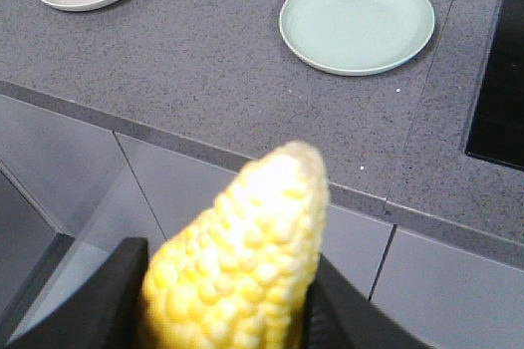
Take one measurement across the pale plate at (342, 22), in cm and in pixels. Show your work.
Actual span ≈ 19.3 cm
Endpoints: (280, 22), (433, 22)
Span in the image = 433 − 280 = 153 px
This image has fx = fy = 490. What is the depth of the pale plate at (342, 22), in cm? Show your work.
Distance from the camera = focal length × actual span ÷ span in the image = 490 × 19.3 ÷ 153 = 61.8 cm
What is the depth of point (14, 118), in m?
0.84
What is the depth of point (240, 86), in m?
0.65
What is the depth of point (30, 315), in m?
1.36
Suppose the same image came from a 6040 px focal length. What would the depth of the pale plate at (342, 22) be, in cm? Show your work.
Distance from the camera = focal length × actual span ÷ span in the image = 6040 × 19.3 ÷ 153 = 761.9 cm
